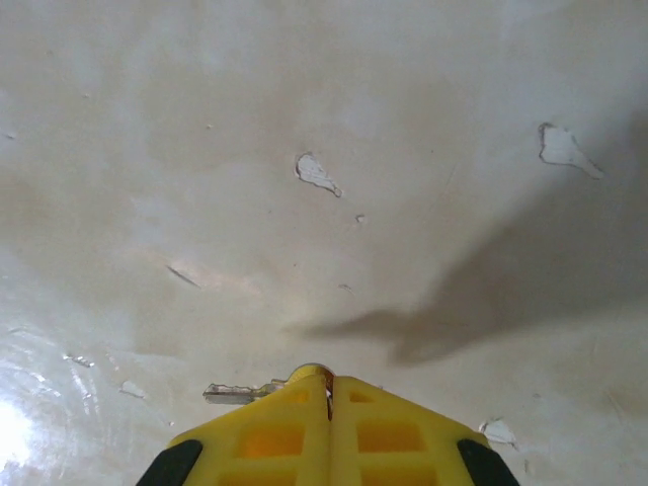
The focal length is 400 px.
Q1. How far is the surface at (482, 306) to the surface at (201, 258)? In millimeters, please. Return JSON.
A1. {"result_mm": 68}

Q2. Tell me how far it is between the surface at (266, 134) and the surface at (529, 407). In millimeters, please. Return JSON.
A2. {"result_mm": 92}

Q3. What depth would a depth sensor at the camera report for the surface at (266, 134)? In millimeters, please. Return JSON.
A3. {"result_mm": 87}

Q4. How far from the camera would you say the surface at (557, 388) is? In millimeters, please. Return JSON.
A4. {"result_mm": 97}

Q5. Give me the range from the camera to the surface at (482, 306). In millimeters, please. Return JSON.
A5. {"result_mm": 93}

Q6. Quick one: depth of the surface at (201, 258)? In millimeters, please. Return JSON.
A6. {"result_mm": 98}

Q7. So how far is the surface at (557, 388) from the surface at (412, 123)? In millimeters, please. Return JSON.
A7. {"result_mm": 74}

